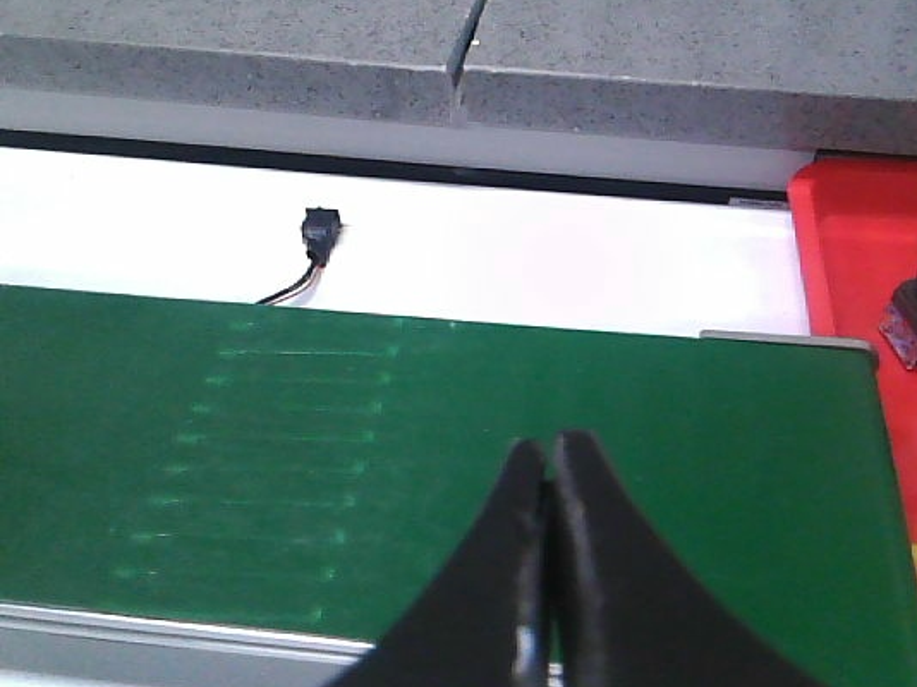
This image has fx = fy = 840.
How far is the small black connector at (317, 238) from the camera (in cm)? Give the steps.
True size ≈ 3.3 cm
Opposite edges: (311, 260), (326, 209)
Size in pixels = √((326 − 311)² + (260 − 209)²) = 53 px
Distance from the camera = focal length × true size ÷ size in pixels = 840 × 3.3 ÷ 53 = 52.3 cm
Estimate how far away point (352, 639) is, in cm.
29.4
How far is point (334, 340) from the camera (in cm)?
38.3
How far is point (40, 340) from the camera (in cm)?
38.5
